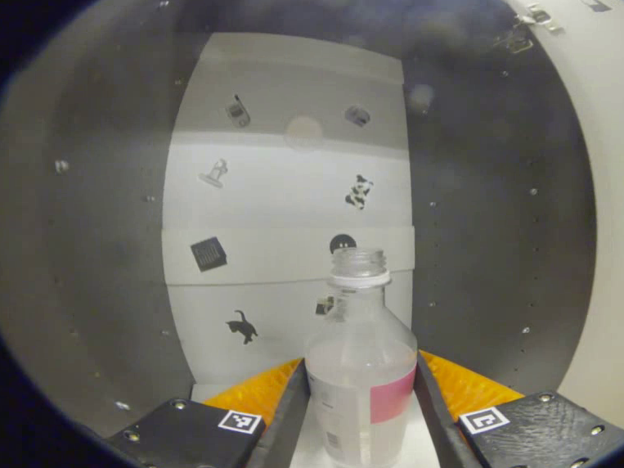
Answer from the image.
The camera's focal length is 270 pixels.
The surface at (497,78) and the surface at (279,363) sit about 0.529 m from each other.
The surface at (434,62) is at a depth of 0.301 m.
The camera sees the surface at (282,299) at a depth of 0.345 m.
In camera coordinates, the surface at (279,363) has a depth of 0.344 m.
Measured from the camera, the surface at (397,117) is 0.396 m away.
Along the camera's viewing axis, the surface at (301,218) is 0.351 m out.
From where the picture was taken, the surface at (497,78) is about 0.198 m away.
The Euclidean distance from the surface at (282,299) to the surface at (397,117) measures 0.384 m.
